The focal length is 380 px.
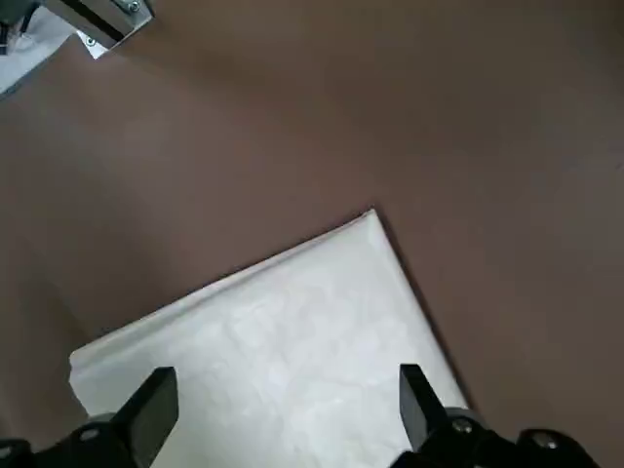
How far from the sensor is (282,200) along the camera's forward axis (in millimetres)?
380

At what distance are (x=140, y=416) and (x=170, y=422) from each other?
0.085 feet

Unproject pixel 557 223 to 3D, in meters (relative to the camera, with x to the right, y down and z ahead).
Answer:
(0.224, -0.011, 0.345)

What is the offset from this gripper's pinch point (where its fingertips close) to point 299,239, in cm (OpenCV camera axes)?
(-0.5, -5.1, 22.3)

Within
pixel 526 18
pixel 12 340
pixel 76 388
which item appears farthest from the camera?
pixel 12 340

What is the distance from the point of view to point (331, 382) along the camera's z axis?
372 mm

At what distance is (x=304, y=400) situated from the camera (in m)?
0.38

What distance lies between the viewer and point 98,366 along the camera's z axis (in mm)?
392

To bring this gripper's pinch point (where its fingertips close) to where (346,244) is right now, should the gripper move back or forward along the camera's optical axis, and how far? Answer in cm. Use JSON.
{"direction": "forward", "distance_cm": 21.0}

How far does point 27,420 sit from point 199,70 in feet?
1.43

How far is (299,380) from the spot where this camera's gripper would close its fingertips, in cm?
23.8

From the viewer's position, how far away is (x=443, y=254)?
1.180ft

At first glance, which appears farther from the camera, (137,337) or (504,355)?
(137,337)

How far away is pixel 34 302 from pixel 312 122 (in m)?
0.37

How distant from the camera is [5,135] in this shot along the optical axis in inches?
16.62

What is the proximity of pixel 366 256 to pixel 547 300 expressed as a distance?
172 millimetres

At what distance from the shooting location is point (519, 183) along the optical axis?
0.35 metres

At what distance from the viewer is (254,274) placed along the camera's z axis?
14.96 inches

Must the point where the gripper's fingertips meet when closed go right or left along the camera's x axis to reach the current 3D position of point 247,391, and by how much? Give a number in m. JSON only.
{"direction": "left", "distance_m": 0.059}

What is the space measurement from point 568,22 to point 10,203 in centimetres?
60.1

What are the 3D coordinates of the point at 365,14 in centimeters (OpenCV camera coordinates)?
(5.0, -21.5, 36.4)

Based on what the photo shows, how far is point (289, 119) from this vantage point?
377 mm

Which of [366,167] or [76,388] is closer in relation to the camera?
[366,167]

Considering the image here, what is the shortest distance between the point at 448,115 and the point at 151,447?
1.141 feet

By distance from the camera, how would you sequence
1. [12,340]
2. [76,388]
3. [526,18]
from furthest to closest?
[12,340]
[76,388]
[526,18]

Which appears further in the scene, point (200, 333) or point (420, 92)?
point (200, 333)

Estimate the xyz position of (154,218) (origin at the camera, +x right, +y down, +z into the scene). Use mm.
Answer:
(-168, -18, 399)
